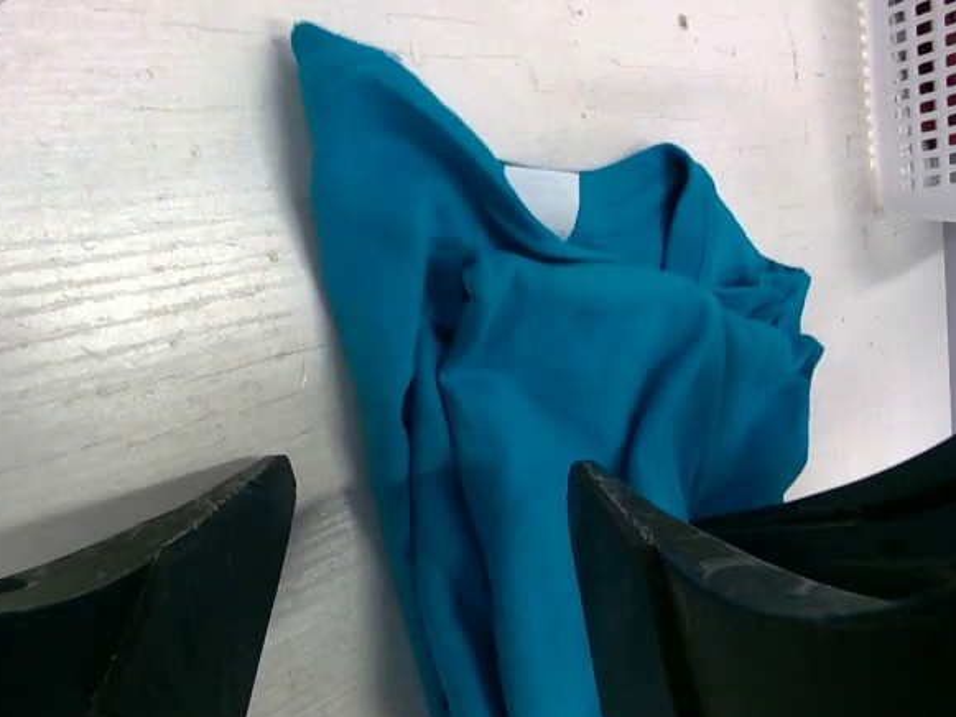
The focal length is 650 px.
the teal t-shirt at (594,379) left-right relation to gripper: right
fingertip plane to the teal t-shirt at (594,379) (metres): 0.048
